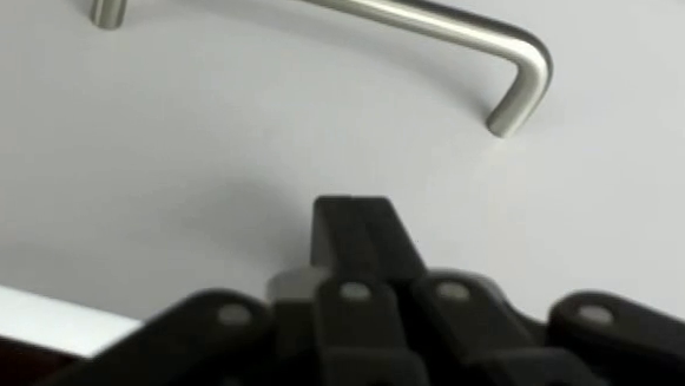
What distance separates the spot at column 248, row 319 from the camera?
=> 5 in.
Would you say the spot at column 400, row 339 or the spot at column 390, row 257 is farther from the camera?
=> The spot at column 390, row 257.
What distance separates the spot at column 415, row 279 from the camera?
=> 5 in.
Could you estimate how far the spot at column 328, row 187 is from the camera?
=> 8 in.
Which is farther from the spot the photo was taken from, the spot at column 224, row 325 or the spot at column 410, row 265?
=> The spot at column 410, row 265.
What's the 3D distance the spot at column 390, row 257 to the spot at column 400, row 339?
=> 1 in.
